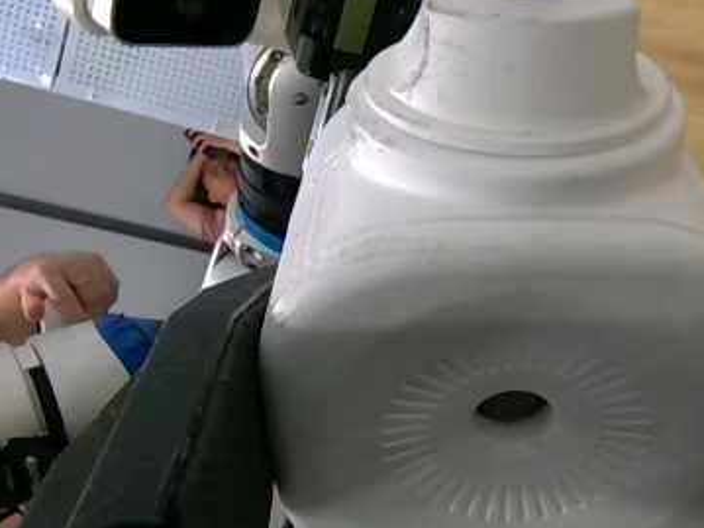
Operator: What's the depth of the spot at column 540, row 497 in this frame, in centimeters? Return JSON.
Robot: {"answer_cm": 9}
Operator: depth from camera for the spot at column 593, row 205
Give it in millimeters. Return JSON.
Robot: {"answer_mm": 73}
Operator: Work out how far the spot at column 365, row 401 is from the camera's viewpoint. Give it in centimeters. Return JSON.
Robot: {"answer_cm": 8}
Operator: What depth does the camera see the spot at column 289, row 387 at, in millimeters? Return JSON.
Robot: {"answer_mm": 81}
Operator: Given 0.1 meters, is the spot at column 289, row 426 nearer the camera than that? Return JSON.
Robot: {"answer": true}
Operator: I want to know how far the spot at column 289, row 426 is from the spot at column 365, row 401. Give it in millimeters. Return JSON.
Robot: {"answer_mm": 9}
